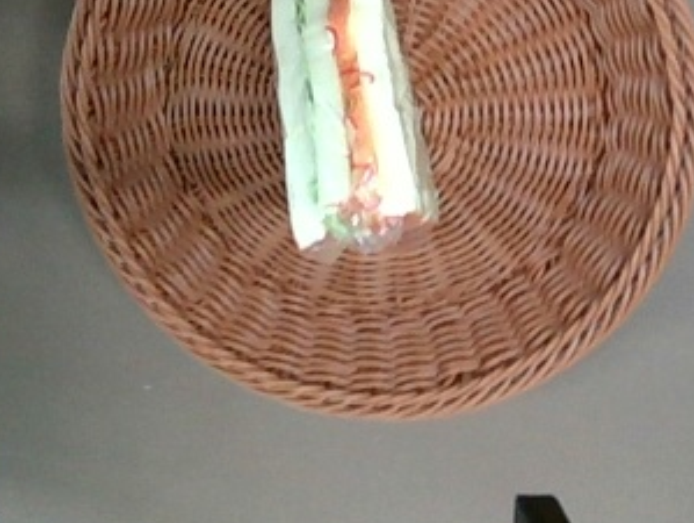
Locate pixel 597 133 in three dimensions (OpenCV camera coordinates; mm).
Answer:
(124, -63, 437)

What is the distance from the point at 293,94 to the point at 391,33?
0.05 m

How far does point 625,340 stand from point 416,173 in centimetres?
19.8

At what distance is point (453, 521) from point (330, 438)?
88mm

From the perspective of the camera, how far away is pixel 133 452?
0.55 m

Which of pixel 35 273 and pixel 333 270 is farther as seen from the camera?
pixel 35 273

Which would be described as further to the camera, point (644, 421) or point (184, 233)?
point (644, 421)

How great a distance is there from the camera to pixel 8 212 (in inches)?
19.73

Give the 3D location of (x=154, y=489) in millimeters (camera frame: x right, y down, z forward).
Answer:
(-114, 133, 559)

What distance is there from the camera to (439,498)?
538mm

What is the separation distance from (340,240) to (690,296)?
22.6cm

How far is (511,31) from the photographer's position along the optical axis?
416 millimetres

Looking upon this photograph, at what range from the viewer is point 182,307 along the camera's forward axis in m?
0.46

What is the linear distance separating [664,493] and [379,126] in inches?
11.89

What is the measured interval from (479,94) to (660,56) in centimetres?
8.8

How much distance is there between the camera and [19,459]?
56.2 cm

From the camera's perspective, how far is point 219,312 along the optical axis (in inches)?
18.30

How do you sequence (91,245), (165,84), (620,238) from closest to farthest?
(620,238)
(165,84)
(91,245)

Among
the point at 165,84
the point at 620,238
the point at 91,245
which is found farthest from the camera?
the point at 91,245

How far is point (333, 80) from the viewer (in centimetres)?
35.9

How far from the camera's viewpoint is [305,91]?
14.34 inches

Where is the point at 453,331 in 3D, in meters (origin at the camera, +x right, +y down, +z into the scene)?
(0.055, 0.035, 0.465)

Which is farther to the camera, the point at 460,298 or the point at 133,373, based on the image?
the point at 133,373
